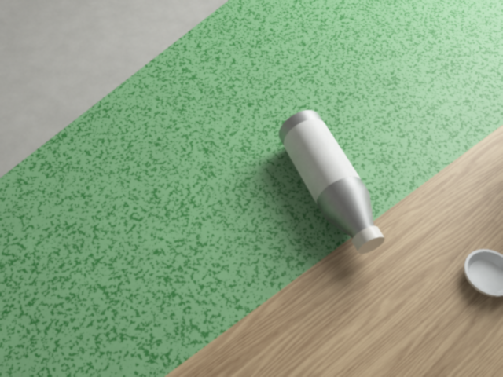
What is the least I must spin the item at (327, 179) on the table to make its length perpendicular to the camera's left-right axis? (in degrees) 23
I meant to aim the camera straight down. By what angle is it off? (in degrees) 36
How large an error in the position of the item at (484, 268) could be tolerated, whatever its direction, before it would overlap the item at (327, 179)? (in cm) 9
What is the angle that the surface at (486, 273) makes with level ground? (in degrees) 0
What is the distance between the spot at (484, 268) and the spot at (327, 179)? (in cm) 19
